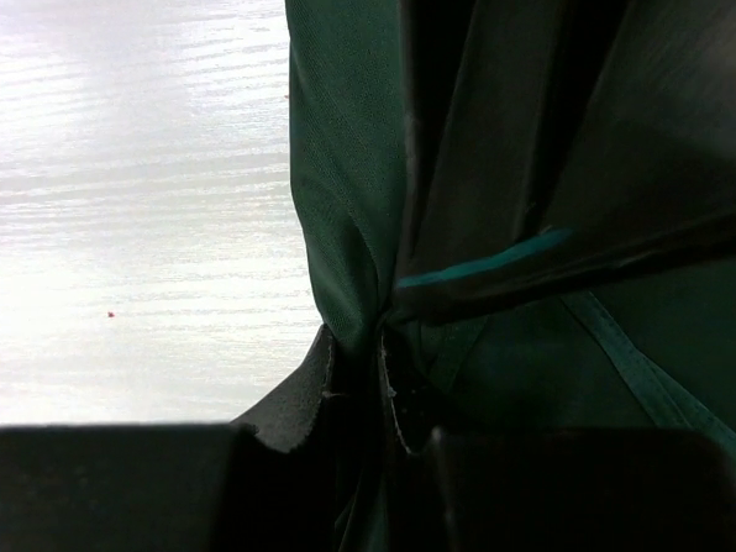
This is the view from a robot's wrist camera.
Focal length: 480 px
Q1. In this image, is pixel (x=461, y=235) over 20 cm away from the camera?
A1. No

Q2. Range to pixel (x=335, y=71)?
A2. 12.8 cm

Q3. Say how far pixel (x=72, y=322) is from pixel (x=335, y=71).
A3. 12.7 cm

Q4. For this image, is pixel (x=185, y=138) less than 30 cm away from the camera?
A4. Yes

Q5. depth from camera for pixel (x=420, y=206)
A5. 9.3 cm

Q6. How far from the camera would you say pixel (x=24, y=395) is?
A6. 17.7 cm

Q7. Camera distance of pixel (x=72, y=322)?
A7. 17.0 cm

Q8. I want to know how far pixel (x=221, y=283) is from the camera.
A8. 16.0 cm

